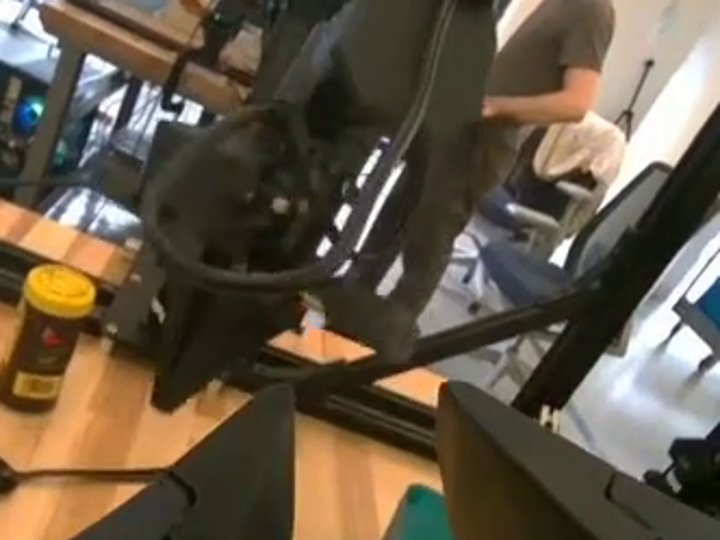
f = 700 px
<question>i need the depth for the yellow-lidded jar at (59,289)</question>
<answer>0.503 m</answer>
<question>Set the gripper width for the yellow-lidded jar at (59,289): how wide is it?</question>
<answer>0.041 m</answer>
